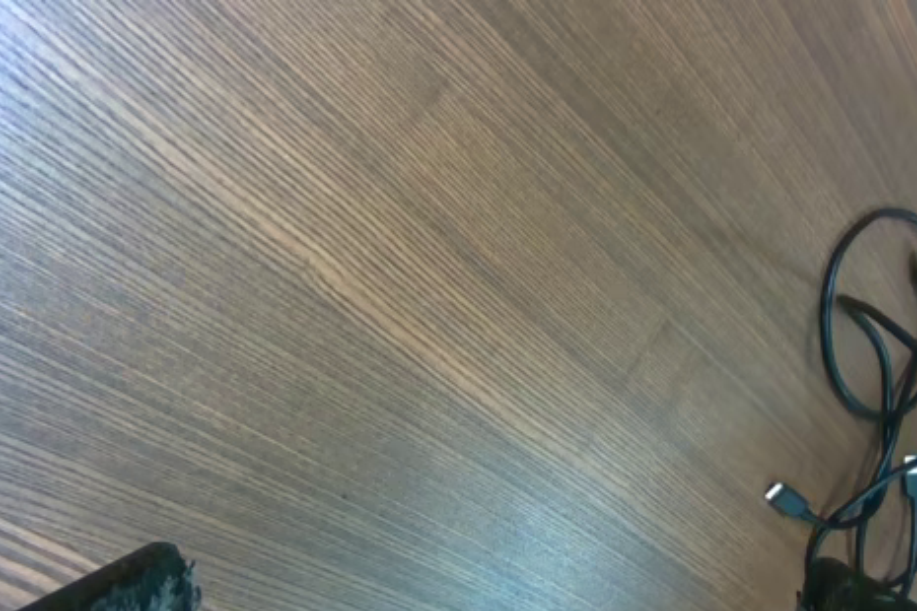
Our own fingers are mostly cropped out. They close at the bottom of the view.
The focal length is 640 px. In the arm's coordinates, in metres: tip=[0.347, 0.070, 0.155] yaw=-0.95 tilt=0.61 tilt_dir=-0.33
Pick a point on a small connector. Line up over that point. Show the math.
Small connector: pixel (783, 499)
Spot straight below the gripper: (277, 397)
Gap right in the image ≈ 0.311 m
Gap up in the image ≈ -0.093 m
Image right, in the arm's axes = (cos(yaw), sin(yaw)) = (cos(-0.95), sin(-0.95)) = (0.582, -0.813)
Image up, in the arm's axes = (-sin(yaw), cos(yaw)) = (0.813, 0.582)
Move = gap right × image right + gap up × image up = 0.311 × (0.582, -0.813) + (-0.093) × (0.813, 0.582) = (0.105, -0.307) m
Goal = tip + move = (0.347, 0.070) + (0.105, -0.307) = (0.452, -0.237) m
Length of the move = √(0.105² + (-0.307)²) = 0.324 m
Lined up before moving (within 0.02 m)? 0.324 ≥ 0.02, so no
